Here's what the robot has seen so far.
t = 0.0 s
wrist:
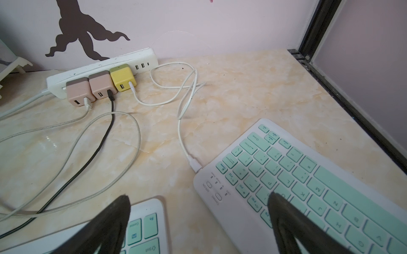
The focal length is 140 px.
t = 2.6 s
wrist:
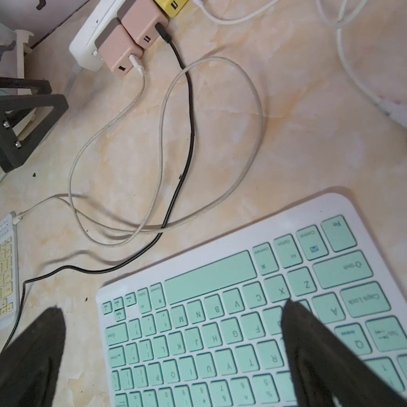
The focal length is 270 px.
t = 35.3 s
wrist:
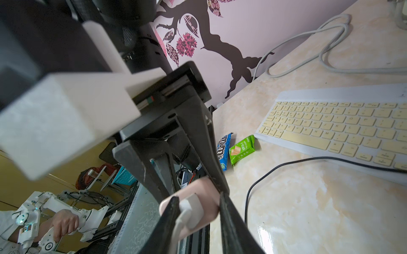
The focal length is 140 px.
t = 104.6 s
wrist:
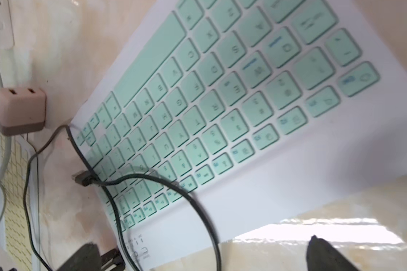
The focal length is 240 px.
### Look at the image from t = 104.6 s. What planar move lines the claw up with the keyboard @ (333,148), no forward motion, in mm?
65 millimetres to the right, then 20 millimetres up

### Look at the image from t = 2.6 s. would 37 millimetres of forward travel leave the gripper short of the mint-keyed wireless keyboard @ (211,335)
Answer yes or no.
yes

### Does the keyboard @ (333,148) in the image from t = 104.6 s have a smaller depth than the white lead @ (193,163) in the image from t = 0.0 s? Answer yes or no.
yes

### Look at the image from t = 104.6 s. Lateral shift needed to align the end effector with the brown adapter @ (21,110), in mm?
198 millimetres to the left

